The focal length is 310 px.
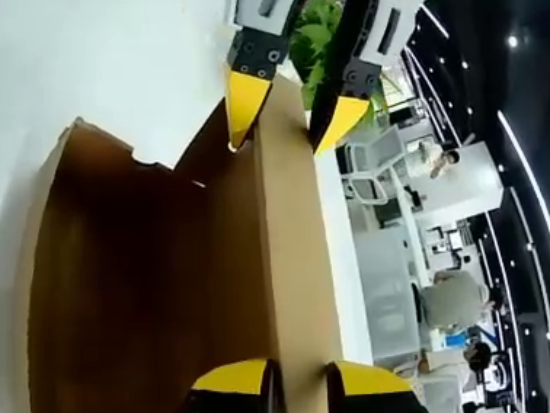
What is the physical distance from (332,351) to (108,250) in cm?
25.7

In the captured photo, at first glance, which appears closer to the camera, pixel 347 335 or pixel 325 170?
pixel 347 335

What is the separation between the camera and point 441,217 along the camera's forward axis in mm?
4426

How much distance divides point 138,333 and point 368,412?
27.0 cm

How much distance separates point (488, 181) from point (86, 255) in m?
5.191

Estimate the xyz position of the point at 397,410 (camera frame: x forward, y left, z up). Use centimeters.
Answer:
(6.6, -3.4, -5.7)

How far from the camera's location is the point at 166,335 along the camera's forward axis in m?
0.254

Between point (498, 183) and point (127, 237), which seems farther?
point (498, 183)

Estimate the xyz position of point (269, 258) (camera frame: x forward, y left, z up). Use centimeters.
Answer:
(12.2, 0.2, -2.1)

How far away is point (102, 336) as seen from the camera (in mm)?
242

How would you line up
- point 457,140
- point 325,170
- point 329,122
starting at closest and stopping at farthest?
point 329,122 → point 325,170 → point 457,140

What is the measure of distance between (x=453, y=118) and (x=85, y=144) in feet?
18.608

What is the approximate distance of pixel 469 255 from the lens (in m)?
4.518

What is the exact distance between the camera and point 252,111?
148mm

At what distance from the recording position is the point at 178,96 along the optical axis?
474 mm

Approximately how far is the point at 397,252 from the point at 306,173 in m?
0.989

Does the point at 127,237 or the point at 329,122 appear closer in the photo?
the point at 329,122

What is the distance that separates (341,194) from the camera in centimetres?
110.0

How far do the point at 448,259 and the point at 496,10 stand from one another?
3.931m

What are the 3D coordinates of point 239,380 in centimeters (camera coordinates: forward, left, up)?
(8.8, 1.2, -5.6)

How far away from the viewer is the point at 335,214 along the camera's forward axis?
967mm

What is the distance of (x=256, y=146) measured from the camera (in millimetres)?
151

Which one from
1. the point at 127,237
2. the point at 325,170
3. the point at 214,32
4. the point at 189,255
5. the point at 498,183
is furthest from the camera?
the point at 498,183
